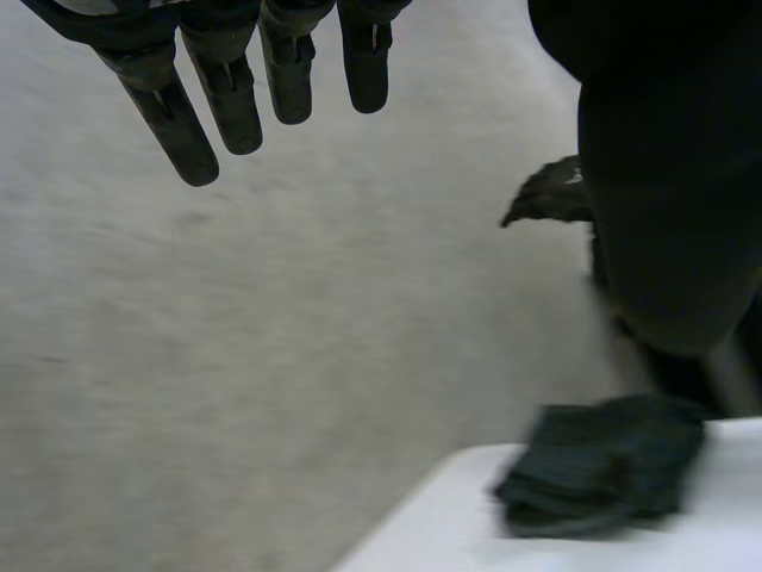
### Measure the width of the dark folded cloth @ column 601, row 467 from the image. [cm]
That'd be about 22.8 cm.

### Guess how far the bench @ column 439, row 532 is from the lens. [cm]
Maybe 66.6 cm.

